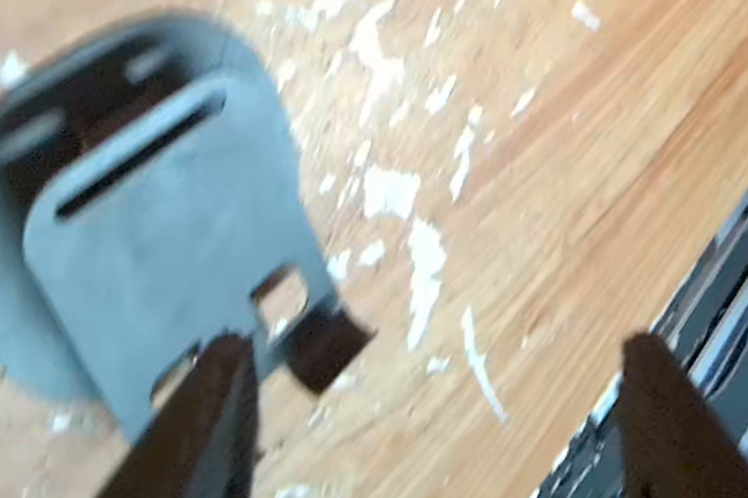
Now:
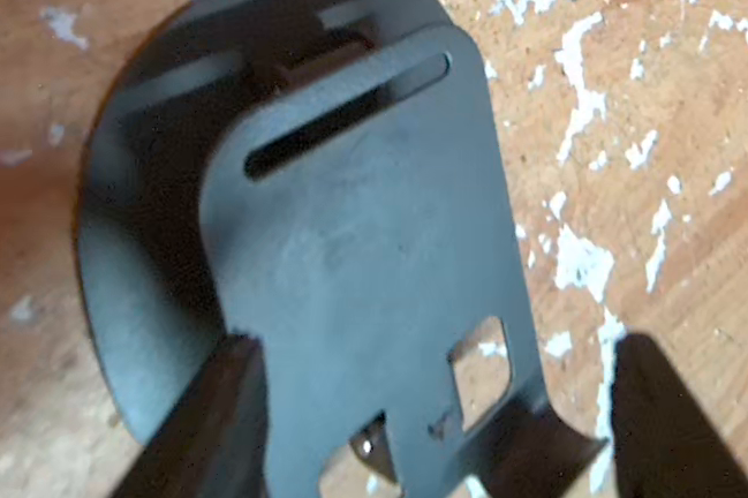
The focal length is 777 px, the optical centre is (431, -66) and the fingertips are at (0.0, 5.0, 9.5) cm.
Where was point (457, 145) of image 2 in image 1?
[240, 153]
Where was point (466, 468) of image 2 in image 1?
[275, 363]
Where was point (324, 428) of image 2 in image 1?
[148, 365]
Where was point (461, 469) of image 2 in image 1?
[267, 368]
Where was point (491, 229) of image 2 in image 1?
[278, 205]
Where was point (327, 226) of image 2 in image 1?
[132, 236]
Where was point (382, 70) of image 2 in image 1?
[165, 117]
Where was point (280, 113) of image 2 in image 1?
[80, 170]
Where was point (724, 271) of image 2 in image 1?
[529, 168]
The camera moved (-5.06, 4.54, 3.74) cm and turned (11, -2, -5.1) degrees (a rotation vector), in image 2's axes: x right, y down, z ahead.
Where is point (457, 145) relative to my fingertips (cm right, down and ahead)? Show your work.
In image 1: (240, 153)
Lens distortion: small
Corrected for the turn = (240, 153) rotated by (-11, 2, 5.1) degrees = (229, 304)
Disparity in x = 229 - 457 = -228 px
Pixels from centre = 229 - 431 = -202 px
Depth = (focal length * move right - pixels from centre * move ahead) / disparity = (777 * (-5.06) - (-202) * 3.74) / (-228) = (-3931.62 - (-755.48)) / (-228) = -3176.14 / (-228) = 13.9 cm
Right of the camera ≈ 0.5 cm
Down from the camera ≈ 3.5 cm
Offset = (right, down, depth) - fingertips = (0.5, 3.5, 13.9) - (0.0, 5.0, 9.5) = (0.5, -1.5, 4.4) cm
Would closing now pinch that exact spot? no
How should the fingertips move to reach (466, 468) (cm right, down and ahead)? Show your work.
In image 1: (275, 363)
Lens distortion: small
Corrected for the turn = (275, 363) rotated by (-11, 2, 5.1) degrees = (234, 561)
Disparity in x = 234 - 466 = -232 px
Pixels from centre = 234 - 431 = -197 px
Depth = (focal length * move right - pixels from centre * move ahead) / disparity = (777 * (-5.06) - (-197) * 3.74) / (-232) = (-3931.62 - (-736.78)) / (-232) = -3194.84 / (-232) = 13.8 cm
Right of the camera ≈ 0.6 cm
Down from the camera ≈ 8.9 cm
Offset = (right, down, depth) - fingertips = (0.6, 8.9, 13.8) - (0.0, 5.0, 9.5) = (0.6, 3.9, 4.3) cm
Would closing now pinch that exact spot? no
